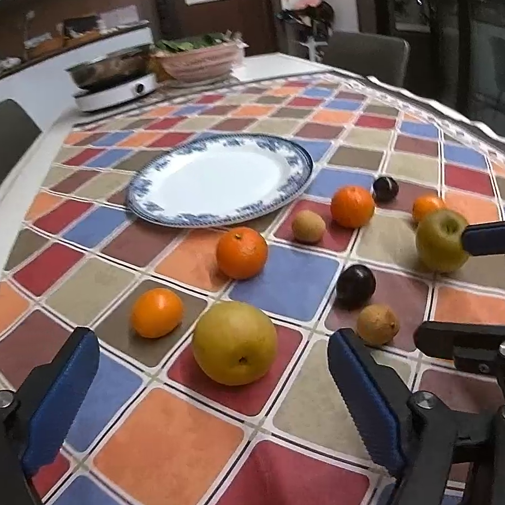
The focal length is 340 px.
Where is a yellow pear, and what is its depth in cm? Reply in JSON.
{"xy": [235, 342], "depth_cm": 16.9}
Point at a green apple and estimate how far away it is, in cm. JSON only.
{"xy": [442, 240], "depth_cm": 19.9}
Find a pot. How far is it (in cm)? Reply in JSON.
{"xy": [113, 82], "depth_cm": 81.5}
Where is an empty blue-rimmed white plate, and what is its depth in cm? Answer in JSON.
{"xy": [217, 177], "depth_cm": 39.3}
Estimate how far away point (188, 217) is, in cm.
32.3
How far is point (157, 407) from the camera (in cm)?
18.6
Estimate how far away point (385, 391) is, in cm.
7.6
